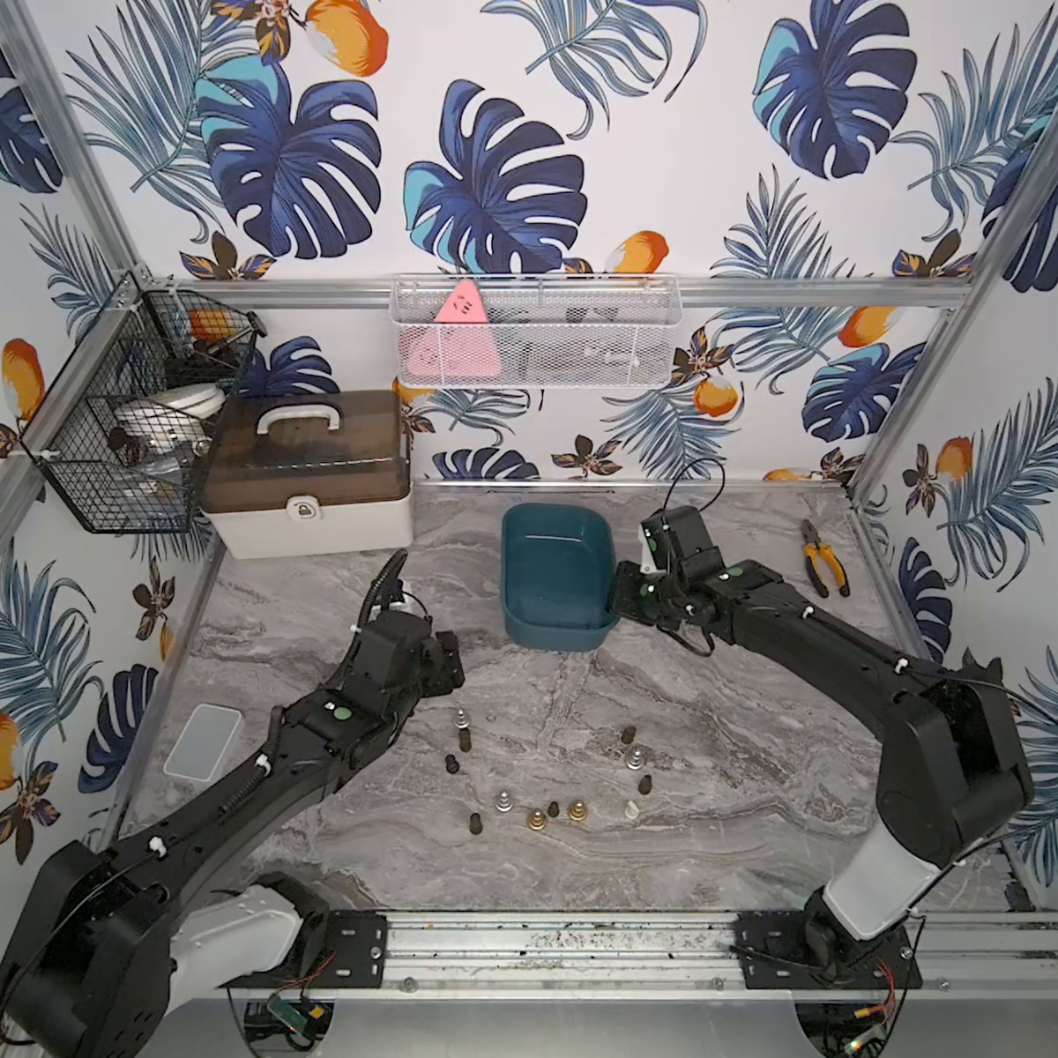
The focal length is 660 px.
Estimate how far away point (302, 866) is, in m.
0.827
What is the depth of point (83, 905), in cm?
41.3
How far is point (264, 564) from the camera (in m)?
1.126
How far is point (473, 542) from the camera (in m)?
1.160
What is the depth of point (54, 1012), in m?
0.409
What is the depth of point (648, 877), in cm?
81.8
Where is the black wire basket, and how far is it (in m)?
(127, 420), 0.816 m
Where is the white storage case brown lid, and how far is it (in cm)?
(310, 473), 103.2 cm
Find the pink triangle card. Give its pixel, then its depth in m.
(467, 355), 0.900 m
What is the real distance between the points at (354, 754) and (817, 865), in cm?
61.1
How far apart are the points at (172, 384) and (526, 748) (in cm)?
71.1
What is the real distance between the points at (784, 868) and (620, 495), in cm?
66.8
